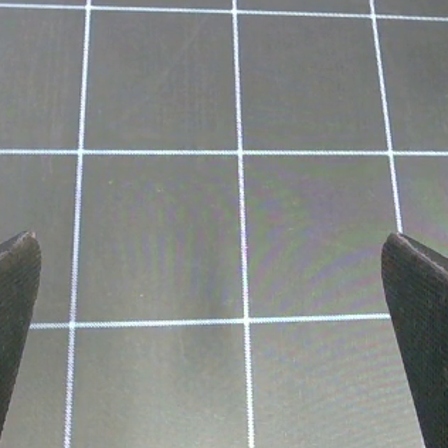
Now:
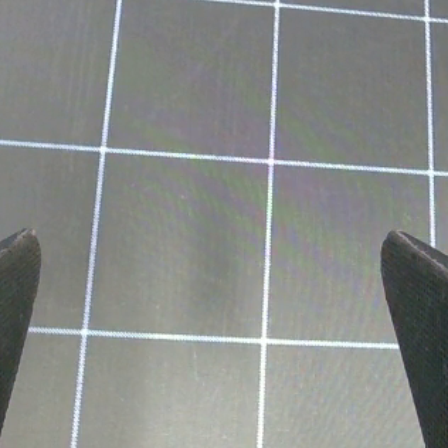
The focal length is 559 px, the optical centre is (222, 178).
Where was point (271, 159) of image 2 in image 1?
[240, 150]
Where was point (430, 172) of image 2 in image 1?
[389, 152]
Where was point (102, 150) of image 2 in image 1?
[80, 153]
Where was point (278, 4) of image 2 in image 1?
[236, 11]
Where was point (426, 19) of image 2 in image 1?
[372, 16]
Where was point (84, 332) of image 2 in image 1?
[72, 325]
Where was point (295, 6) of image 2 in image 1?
[251, 12]
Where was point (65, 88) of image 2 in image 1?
[42, 98]
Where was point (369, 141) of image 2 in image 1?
[330, 128]
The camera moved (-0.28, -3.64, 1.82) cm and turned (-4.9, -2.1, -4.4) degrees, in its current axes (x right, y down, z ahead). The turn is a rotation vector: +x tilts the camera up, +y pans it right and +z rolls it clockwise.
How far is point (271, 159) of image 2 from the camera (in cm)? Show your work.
Same point in image 1: (240, 150)
Lens distortion: small
With the camera's turn undone = (240, 150) rotated by (4.9, 2.1, 4.4) degrees = (265, 104)
Parallax in y = 104 - 159 = -55 px
Pixels from centre = 104 - 178 = -74 px
Depth = (focal length * move down - pixels from centre * move ahead) / parallax = (559 * (-3.64) - (-74) * 1.82) / (-55) = (-2034.76 - (-134.68)) / (-55) = -1900.08 / (-55) = 34.5 cm
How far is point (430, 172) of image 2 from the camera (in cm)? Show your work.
Same point in image 1: (389, 152)
Lens distortion: small
With the camera's turn undone = (389, 152) rotated by (4.9, 2.1, 4.4) degrees = (416, 117)
Parallax in y = 117 - 172 = -55 px
Pixels from centre = 117 - 178 = -61 px
Depth = (focal length * move down - pixels from centre * move ahead) / parallax = (559 * (-3.64) - (-61) * 1.82) / (-55) = (-2034.76 - (-111.02)) / (-55) = -1923.74 / (-55) = 35.0 cm
